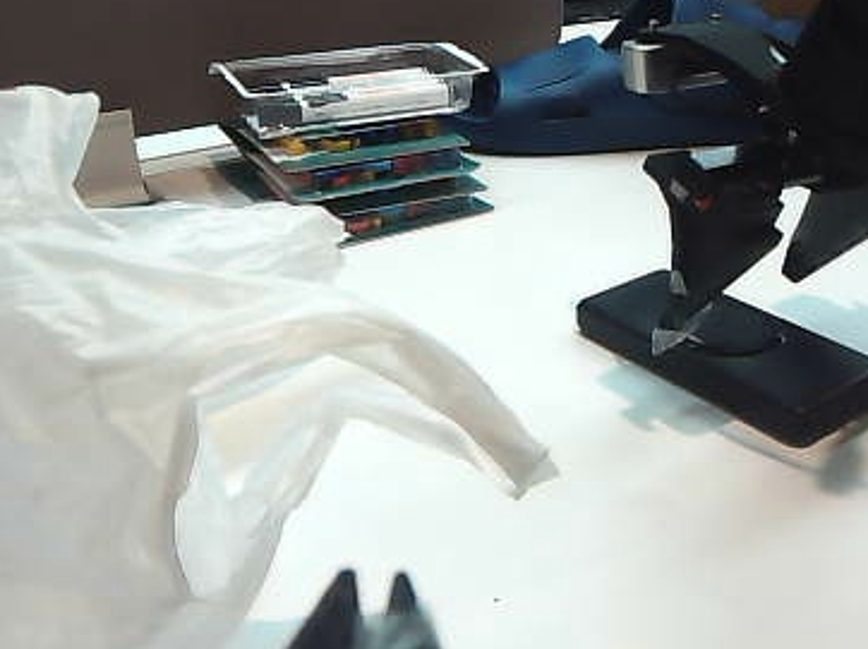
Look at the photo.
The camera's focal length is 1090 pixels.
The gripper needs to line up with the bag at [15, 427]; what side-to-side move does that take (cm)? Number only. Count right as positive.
-9.7
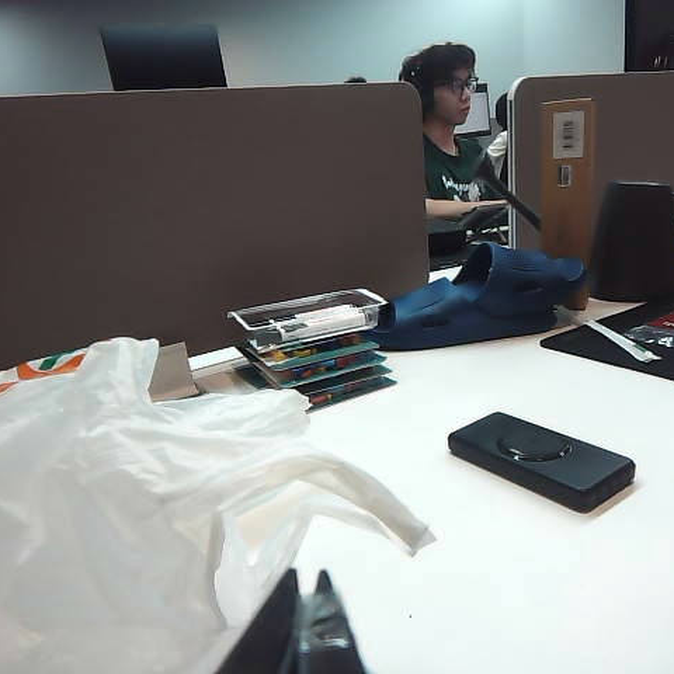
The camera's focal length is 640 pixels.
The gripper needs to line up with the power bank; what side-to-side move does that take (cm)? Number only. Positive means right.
15.6
